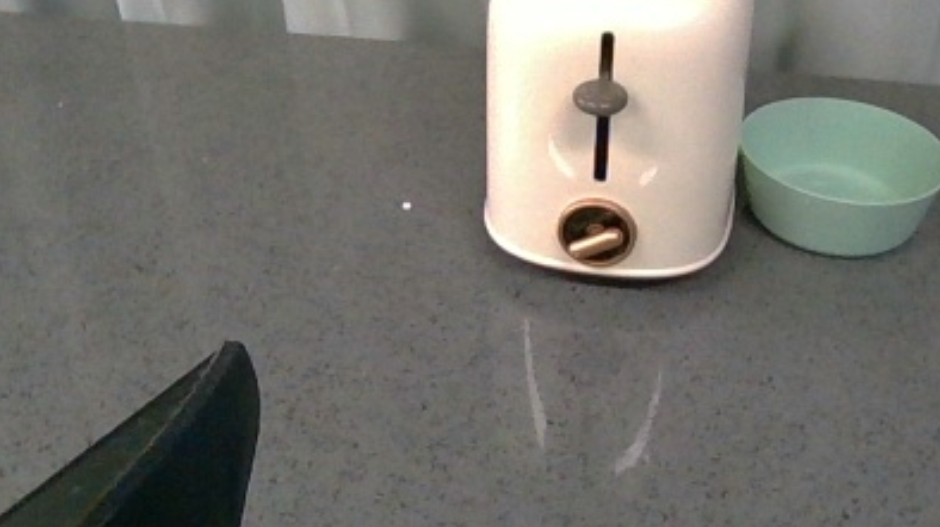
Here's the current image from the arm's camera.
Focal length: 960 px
### Tell me if the tool tip is pointed at the cream toaster @ <616, 87> with no more than 5 cm of miss.
A: No B: Yes
A

### Determine if the end effector, advanced 48 cm along its pointing direction, would still be short of the cream toaster @ <616, 87>.
A: Yes B: No
B

